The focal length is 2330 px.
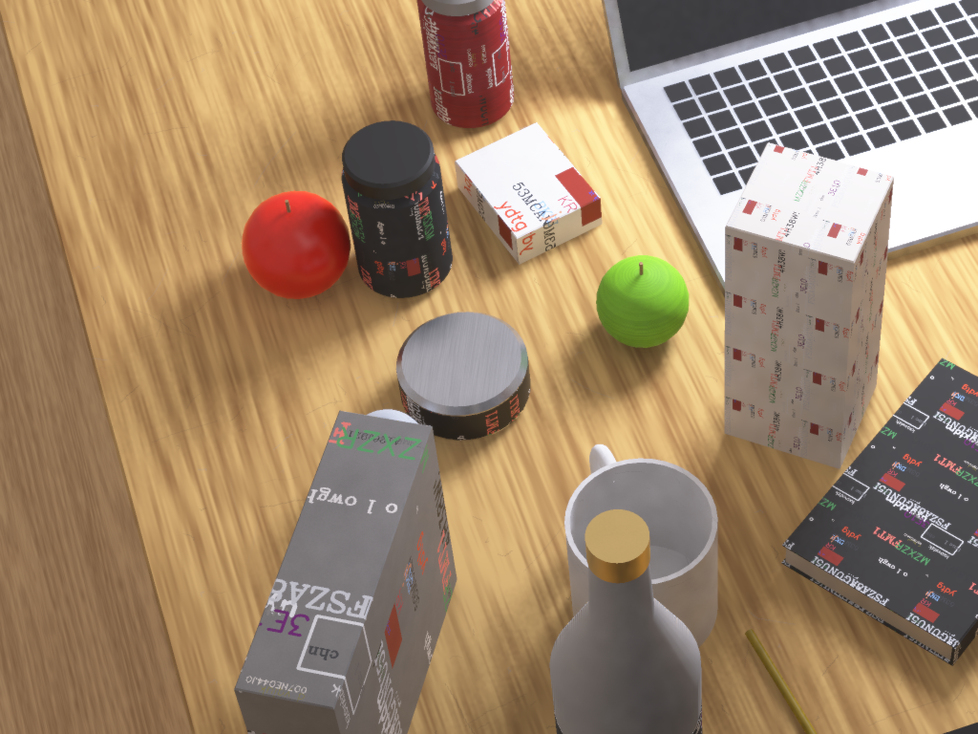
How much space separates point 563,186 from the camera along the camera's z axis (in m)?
1.586

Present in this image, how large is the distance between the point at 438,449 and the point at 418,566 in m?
0.176

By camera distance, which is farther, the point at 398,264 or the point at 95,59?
the point at 95,59

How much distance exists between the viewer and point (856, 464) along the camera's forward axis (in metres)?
1.435

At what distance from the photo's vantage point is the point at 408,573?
4.283 feet

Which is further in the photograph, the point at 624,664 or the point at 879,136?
the point at 879,136

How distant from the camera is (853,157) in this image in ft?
5.261

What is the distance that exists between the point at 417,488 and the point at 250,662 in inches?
5.68

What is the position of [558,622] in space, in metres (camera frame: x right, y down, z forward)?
(0.042, 0.154, 1.405)

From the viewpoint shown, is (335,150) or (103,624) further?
(103,624)

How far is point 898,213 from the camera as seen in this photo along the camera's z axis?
156.9cm

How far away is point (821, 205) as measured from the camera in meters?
1.329

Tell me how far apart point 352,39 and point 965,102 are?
45.0 cm

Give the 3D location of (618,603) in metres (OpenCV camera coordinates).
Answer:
(0.061, 0.111, 1.097)

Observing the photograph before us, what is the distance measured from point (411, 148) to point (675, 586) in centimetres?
35.7

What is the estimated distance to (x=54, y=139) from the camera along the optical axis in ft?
5.550

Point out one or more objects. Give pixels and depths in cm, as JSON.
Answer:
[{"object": "jar", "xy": [396, 209], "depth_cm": 149.6}, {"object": "box", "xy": [528, 193], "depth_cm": 158.5}]

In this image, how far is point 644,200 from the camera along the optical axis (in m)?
1.610
